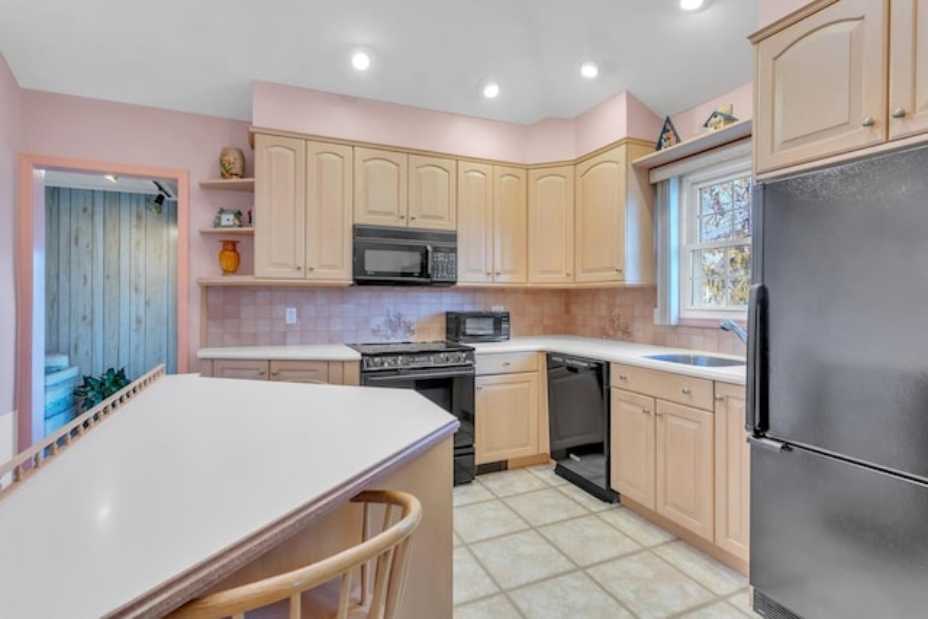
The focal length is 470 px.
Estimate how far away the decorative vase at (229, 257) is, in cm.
311.9
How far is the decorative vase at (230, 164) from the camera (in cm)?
312.1
